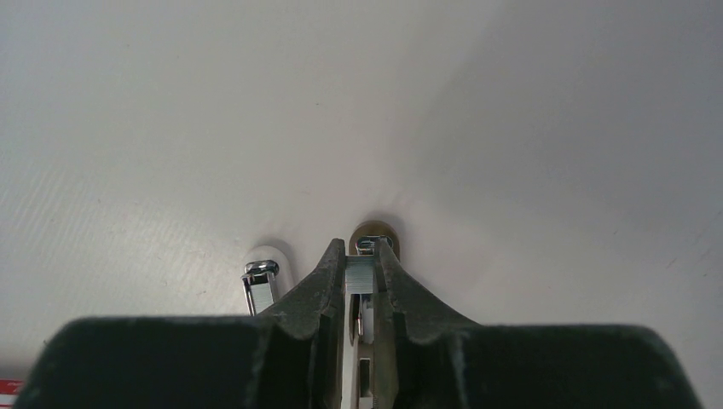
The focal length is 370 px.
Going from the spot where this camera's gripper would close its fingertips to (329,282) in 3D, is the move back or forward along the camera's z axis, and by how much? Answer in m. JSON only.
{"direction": "back", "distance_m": 0.052}

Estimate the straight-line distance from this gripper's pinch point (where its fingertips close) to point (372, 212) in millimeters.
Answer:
52

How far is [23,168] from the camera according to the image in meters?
0.207

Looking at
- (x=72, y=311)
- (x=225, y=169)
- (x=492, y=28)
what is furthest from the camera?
(x=72, y=311)

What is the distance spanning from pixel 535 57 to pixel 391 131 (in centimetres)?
8.0

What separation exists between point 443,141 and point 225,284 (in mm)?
147

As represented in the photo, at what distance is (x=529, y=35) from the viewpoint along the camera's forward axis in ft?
0.588

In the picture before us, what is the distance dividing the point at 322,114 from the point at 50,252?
183 mm

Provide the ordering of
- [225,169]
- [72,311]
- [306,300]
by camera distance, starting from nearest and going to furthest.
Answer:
[306,300]
[225,169]
[72,311]

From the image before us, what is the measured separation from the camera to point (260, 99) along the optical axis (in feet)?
0.631

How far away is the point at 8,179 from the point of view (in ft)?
0.685

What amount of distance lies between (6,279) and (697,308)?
1.315 ft

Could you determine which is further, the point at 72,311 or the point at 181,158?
the point at 72,311

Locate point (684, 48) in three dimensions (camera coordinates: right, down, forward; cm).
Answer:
(15.5, -7.6, 17.6)

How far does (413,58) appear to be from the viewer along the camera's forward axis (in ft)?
0.605

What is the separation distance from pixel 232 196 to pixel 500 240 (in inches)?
5.88

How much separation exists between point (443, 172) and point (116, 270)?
198 millimetres

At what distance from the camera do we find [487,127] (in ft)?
0.617

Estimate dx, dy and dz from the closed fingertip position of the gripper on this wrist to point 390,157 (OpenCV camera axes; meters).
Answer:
(0.015, -0.042, 0.044)

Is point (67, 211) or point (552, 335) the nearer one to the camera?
point (552, 335)

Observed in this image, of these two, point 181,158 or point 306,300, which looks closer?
point 306,300

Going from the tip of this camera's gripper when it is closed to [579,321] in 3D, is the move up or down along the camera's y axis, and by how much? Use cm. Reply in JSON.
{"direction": "down", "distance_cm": 4.9}

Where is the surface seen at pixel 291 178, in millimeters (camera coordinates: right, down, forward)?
(-40, -14, 199)

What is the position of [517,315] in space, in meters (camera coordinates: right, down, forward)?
(0.086, 0.063, 0.206)

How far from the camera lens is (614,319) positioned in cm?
20.3

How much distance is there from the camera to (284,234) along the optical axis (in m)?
0.205

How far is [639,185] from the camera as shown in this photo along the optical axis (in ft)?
0.620
